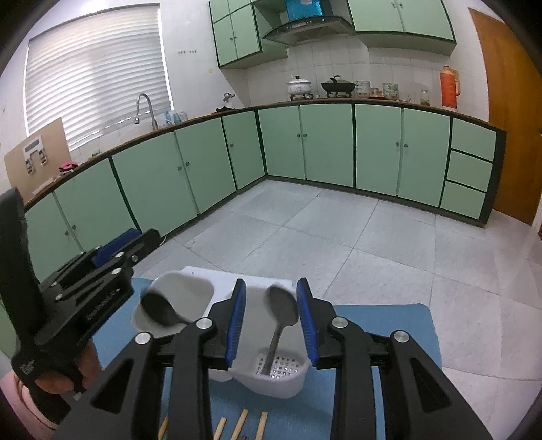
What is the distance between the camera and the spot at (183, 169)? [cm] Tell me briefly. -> The spot at (183, 169) appears at a camera distance of 134.8 cm.
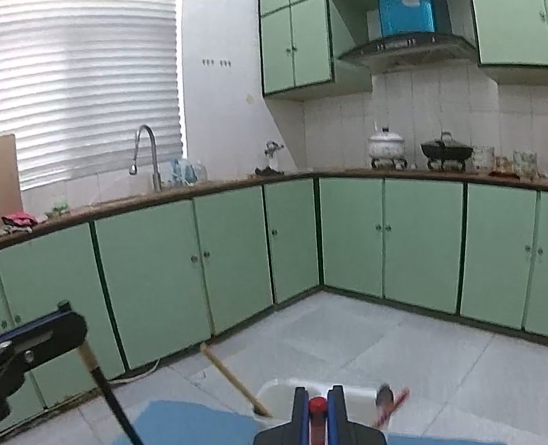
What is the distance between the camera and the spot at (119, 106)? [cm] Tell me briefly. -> The spot at (119, 106) appears at a camera distance of 194.2 cm.
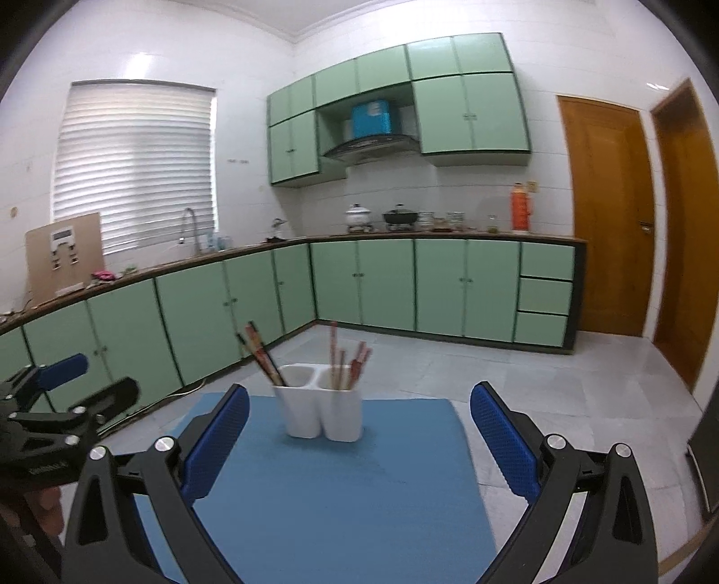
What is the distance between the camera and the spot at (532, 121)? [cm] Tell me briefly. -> The spot at (532, 121) appears at a camera distance of 153.6 cm.
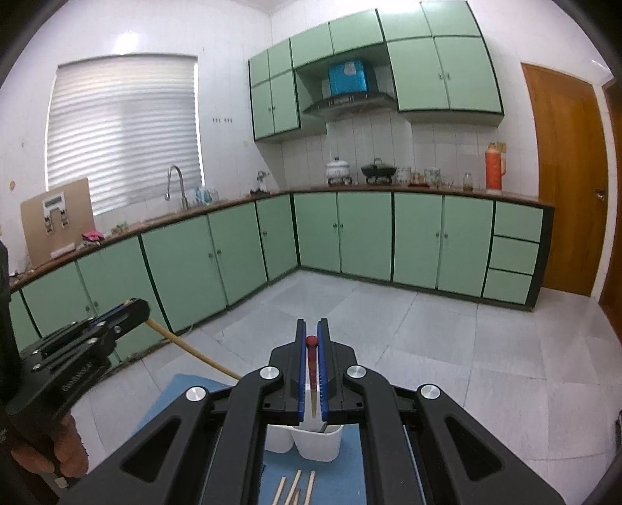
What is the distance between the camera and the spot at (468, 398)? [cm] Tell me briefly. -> The spot at (468, 398) appears at a camera distance of 76.4 cm.
